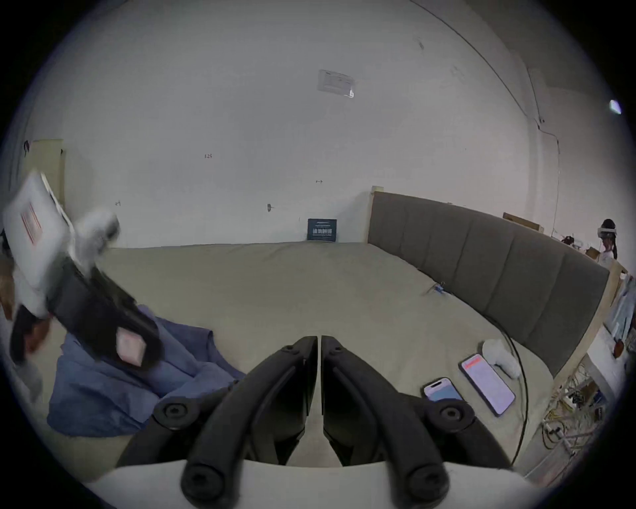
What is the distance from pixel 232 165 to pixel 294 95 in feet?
1.697

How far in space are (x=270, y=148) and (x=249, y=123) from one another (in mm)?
183

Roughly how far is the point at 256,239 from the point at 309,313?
68.8 centimetres

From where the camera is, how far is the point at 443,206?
0.573m

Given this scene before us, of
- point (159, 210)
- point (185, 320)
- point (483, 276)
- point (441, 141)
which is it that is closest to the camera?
point (185, 320)

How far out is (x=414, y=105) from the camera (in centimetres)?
95.8

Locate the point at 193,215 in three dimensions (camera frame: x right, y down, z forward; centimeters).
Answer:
(-66.8, -21.3, 85.2)

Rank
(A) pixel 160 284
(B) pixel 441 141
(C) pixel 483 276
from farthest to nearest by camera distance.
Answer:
(B) pixel 441 141 → (A) pixel 160 284 → (C) pixel 483 276

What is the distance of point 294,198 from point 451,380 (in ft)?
3.299

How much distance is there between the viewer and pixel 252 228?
38.70 inches

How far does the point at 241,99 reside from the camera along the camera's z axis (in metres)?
0.707

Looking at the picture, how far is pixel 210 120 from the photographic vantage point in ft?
2.303

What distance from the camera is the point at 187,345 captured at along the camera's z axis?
28.3 cm

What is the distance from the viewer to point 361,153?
1006 millimetres

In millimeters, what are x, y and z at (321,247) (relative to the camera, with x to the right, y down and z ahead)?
(18, -41, 962)

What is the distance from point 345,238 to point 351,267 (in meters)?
0.499

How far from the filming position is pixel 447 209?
0.553 metres

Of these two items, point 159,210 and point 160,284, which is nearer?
point 160,284

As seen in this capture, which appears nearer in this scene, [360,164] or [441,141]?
[360,164]

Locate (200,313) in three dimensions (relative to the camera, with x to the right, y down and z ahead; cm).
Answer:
(-28.9, 14.4, 38.9)

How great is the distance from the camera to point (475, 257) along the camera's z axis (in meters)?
0.443

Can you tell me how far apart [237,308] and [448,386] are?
50.3cm

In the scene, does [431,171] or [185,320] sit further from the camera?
[431,171]
